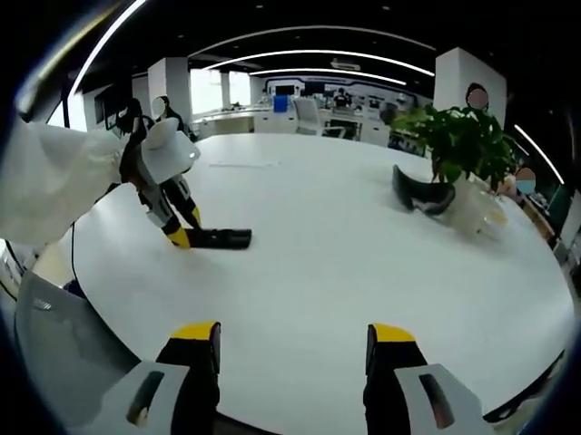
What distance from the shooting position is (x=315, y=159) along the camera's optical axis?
64.8 cm

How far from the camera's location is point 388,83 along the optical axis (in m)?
3.50

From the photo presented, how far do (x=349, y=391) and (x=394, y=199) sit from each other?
0.43 meters

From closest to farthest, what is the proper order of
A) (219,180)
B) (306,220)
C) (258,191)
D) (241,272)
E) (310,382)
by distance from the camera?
(310,382), (241,272), (306,220), (258,191), (219,180)

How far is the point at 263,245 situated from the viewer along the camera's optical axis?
30.4cm

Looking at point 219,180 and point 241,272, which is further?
point 219,180

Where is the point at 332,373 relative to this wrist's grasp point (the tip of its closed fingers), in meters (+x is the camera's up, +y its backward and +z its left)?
(-0.090, -0.026, -0.030)

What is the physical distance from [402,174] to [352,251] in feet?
0.83

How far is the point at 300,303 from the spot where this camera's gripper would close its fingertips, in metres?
0.10

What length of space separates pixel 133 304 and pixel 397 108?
341.8 cm

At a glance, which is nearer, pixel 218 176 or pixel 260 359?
pixel 260 359

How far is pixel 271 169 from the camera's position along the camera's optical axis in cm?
55.7

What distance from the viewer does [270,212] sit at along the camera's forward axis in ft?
1.24

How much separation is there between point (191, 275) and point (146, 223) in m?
0.23

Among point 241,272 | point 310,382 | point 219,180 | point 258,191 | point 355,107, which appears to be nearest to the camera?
point 310,382

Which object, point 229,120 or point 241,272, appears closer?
point 241,272

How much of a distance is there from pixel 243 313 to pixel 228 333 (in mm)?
32

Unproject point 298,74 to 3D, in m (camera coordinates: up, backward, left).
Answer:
(4.596, -4.188, -0.184)

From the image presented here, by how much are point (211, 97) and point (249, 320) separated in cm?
546.5

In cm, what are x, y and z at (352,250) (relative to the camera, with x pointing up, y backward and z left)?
(-2.9, -29.5, -9.7)

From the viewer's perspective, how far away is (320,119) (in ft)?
5.58

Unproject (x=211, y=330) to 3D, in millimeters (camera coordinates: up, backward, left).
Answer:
(-54, -89, 44)

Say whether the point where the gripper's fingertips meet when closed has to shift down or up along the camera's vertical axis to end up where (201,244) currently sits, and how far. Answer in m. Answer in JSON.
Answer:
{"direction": "up", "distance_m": 0.035}

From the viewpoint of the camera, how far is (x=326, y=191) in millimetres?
446

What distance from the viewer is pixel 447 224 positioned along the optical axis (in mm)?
353

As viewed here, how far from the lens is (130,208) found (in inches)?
16.18

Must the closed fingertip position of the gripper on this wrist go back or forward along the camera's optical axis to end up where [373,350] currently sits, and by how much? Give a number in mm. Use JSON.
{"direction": "back", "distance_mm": 52}
